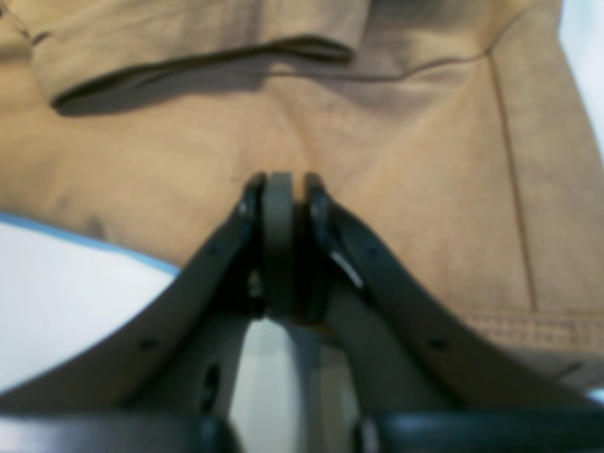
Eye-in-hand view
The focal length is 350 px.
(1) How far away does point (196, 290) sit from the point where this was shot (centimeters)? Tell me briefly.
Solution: From the viewpoint of this photo, point (196, 290) is 7.1 centimeters away.
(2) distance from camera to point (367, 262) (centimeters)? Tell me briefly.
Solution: The distance from the camera to point (367, 262) is 7.9 centimeters.
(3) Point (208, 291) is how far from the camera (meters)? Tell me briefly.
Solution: The range from the camera to point (208, 291) is 0.071 meters.
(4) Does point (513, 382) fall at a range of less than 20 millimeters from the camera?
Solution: no
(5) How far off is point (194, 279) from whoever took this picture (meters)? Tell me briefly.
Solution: The depth of point (194, 279) is 0.074 meters.
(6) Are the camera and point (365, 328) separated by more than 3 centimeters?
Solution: yes
